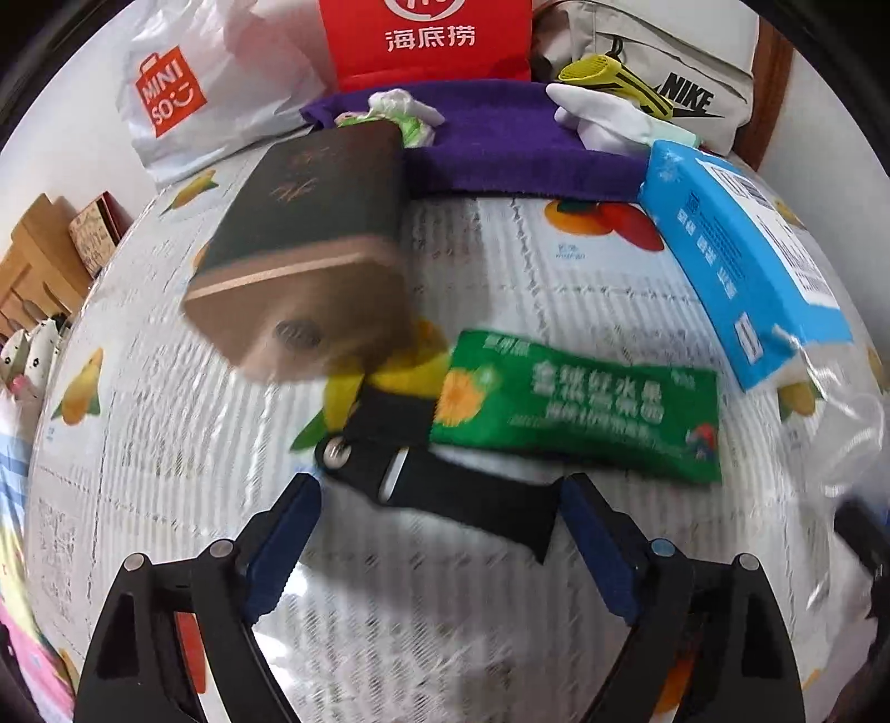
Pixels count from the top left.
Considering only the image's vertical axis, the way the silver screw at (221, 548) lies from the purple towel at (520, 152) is down.
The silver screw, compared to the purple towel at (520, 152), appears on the left side in the image.
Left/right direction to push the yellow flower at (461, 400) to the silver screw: left.
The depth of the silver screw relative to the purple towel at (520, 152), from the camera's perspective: closer.
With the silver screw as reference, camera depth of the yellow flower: farther.
